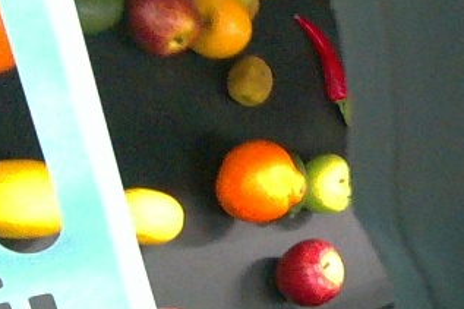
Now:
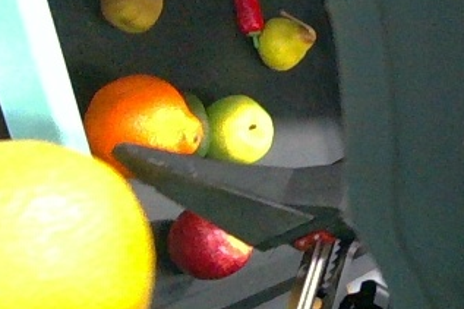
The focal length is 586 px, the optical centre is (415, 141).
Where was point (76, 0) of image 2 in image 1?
[212, 84]
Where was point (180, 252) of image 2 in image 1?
[285, 283]
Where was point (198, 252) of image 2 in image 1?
[299, 283]
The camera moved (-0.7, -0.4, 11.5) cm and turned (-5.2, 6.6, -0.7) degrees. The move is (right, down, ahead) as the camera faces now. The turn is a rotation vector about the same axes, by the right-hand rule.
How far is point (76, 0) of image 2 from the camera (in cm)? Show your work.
In image 1: (212, 84)
Lens distortion: small
With the camera's turn undone = (212, 84) rotated by (5.2, -6.6, 0.7) degrees = (131, 22)
Shift in x = 131 - 76 = 55 px
Pixels from centre = 131 - 415 = -284 px
Depth = (focal length * move right - pixels from centre * move ahead) / shift = (586 * (-0.7) - (-284) * 11.5) / 55 = (-410.2 - (-3266)) / 55 = 2855.8 / 55 = 51.9 cm
